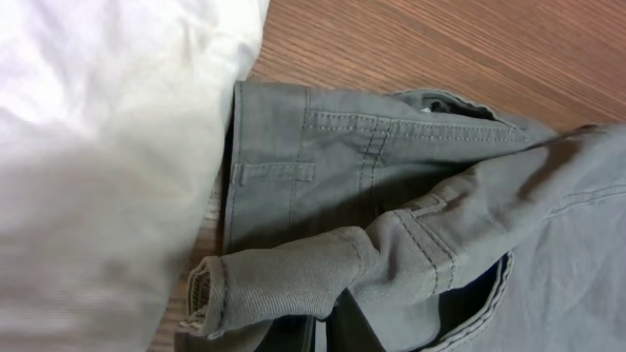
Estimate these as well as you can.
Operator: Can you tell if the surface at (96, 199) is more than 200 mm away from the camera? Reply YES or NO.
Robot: NO
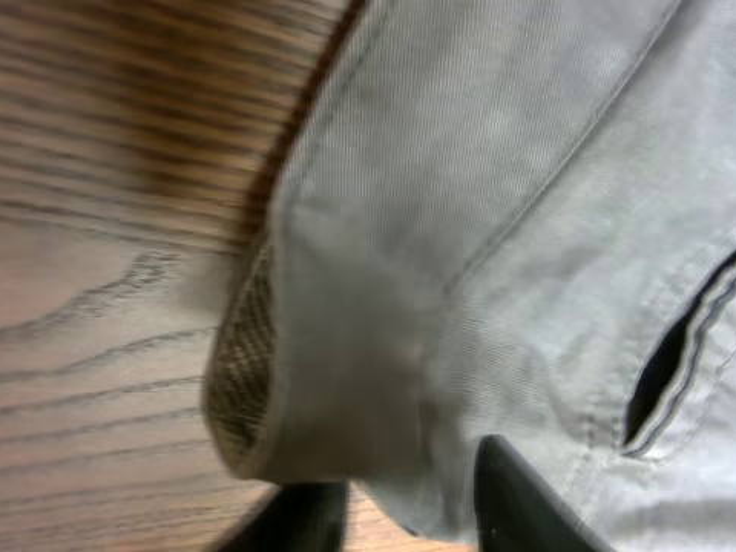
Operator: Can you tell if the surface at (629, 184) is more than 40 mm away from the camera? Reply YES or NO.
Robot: YES
